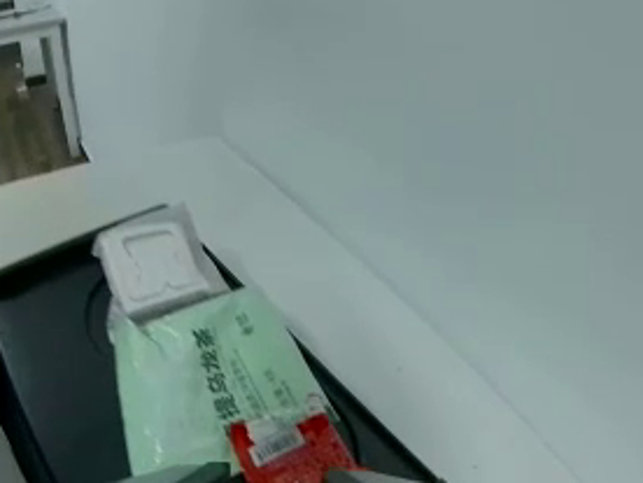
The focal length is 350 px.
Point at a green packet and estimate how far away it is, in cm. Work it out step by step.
Position in the image: (215, 362)
Edges: (119, 397), (305, 366)
Size in the image = √((305 − 119)² + (397 − 366)²) = 189 px
True size ≈ 9.2 cm
Depth = focal length × true size / size in the image = 350 × 9.2 / 189 = 17.0 cm
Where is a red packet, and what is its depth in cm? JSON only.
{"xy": [283, 458], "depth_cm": 14.6}
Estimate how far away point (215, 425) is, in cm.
15.4
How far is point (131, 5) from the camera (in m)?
0.616
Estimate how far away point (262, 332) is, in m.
0.189
